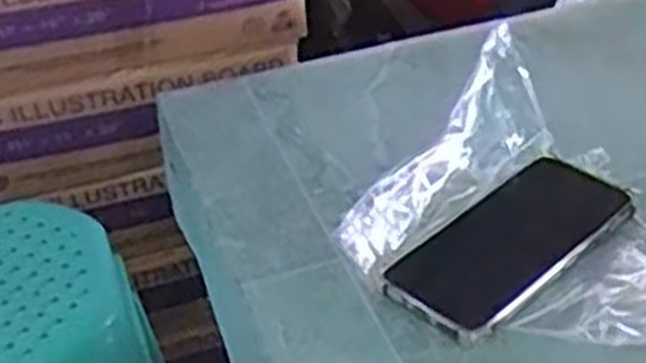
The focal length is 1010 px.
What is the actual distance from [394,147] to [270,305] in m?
0.191

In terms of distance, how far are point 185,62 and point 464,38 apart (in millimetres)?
543

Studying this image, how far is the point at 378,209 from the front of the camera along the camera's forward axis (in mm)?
636

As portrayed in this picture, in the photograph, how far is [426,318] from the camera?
0.588 metres

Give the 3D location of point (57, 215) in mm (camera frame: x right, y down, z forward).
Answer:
(-293, 39, 1154)

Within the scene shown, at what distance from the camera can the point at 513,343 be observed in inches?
22.47

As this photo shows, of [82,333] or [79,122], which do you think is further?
[79,122]

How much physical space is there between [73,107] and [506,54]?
67.8 cm

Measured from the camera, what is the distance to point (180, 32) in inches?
50.14

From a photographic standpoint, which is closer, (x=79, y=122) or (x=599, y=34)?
(x=599, y=34)

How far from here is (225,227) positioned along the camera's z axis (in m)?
0.687

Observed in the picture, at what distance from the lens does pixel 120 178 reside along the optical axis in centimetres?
130.9

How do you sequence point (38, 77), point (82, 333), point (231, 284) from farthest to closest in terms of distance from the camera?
point (38, 77) > point (82, 333) > point (231, 284)

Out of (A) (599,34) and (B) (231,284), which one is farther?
(A) (599,34)

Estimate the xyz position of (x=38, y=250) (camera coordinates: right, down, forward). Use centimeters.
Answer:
(-29.7, 7.3, 109.4)

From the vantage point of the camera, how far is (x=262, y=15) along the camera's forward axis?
4.235ft

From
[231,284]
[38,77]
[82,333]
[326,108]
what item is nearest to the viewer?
[231,284]

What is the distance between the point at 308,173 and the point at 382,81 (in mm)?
136

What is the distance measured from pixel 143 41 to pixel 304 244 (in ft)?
2.204

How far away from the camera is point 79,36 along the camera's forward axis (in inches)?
48.67

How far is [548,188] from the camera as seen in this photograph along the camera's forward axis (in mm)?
679

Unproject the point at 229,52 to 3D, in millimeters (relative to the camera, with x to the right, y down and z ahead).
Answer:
(-118, -164, 1312)

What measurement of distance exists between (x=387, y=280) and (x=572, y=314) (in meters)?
0.113
